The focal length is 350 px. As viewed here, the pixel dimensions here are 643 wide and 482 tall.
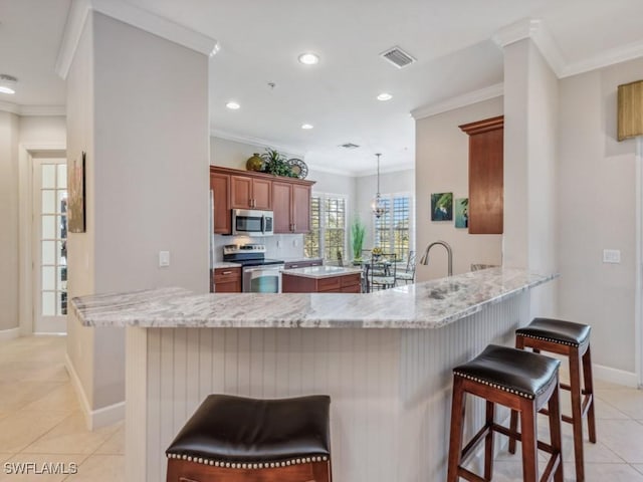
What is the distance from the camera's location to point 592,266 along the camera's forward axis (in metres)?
3.14

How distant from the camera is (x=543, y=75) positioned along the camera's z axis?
2.89 meters

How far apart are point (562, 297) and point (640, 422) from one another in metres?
1.14

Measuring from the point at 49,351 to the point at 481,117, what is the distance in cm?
561

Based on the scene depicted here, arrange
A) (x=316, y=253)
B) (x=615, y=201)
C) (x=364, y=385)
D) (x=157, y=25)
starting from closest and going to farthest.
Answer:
(x=364, y=385) < (x=157, y=25) < (x=615, y=201) < (x=316, y=253)

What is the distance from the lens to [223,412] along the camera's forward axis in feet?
3.74

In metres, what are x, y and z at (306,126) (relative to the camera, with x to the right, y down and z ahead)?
(-0.22, -1.74, 5.21)

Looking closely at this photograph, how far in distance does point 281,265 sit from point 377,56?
11.7 ft

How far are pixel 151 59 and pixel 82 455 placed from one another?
2.70m

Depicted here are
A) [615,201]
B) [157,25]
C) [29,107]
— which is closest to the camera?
[157,25]

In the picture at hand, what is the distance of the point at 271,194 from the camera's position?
5914 mm

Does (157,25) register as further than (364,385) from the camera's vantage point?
Yes

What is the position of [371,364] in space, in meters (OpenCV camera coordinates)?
(0.20, 0.48, 1.35)

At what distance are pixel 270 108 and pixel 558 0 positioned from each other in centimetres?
313

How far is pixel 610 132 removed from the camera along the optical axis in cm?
305

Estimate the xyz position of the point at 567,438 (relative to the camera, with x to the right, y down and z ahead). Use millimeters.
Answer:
(1606, 1291, 2256)

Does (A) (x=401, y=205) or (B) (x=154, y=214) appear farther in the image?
(A) (x=401, y=205)

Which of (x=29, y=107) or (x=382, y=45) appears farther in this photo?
(x=29, y=107)

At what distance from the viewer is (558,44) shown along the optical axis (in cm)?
286

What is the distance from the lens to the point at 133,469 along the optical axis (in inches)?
55.6

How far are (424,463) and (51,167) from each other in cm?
547

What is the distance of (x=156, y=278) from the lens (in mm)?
2592

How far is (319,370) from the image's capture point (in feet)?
4.45
